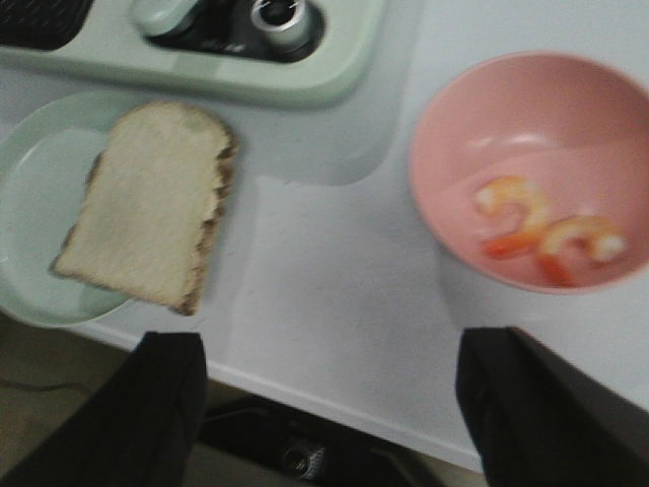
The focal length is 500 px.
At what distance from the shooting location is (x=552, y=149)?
0.30m

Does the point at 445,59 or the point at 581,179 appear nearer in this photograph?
the point at 581,179

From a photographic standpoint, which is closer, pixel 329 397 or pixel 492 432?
pixel 492 432

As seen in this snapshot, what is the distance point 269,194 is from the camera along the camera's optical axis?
35.6cm

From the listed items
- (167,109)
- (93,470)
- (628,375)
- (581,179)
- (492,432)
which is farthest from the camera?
(167,109)

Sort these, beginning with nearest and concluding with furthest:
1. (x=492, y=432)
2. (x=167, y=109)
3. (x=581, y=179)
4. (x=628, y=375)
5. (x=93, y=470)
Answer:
1. (x=93, y=470)
2. (x=492, y=432)
3. (x=628, y=375)
4. (x=581, y=179)
5. (x=167, y=109)

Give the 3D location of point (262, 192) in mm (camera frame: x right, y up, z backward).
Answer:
(-43, 28, -359)

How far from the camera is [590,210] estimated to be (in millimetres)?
289

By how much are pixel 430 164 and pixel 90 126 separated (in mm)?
278

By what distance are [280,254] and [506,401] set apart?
0.26 m

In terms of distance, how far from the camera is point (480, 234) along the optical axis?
30.0 cm

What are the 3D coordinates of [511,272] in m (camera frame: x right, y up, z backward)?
(0.107, -0.023, -0.282)

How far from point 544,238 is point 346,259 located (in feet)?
0.39

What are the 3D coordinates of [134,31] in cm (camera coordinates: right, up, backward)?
(-13.0, 13.8, -34.9)

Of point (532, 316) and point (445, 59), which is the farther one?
point (445, 59)

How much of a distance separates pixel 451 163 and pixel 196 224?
16.4 centimetres

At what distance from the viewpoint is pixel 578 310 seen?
0.29 metres

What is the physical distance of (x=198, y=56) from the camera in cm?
33.0

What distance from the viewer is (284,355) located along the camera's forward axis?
322 mm

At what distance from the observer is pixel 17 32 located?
374 millimetres

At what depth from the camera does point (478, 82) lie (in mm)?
284

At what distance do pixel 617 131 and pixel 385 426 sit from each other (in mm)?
213

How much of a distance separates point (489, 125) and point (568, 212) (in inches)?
2.72
